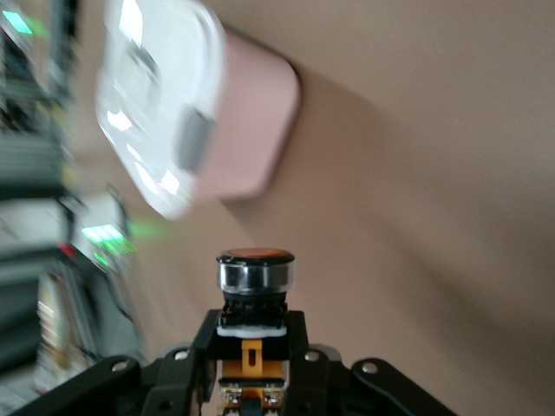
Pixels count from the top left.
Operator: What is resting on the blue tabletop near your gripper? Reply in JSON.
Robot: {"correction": "The tabletop is tan, not blue", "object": "a container with a white lid"}
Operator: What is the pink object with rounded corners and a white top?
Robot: It is a lidded container, like a lunch box.
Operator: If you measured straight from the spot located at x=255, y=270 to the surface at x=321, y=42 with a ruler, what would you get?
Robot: Approximately 35.6 centimetres.
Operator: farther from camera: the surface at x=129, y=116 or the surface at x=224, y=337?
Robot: It would be the surface at x=129, y=116.
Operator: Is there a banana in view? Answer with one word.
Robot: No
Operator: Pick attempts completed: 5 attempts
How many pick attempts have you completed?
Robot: 5 attempts
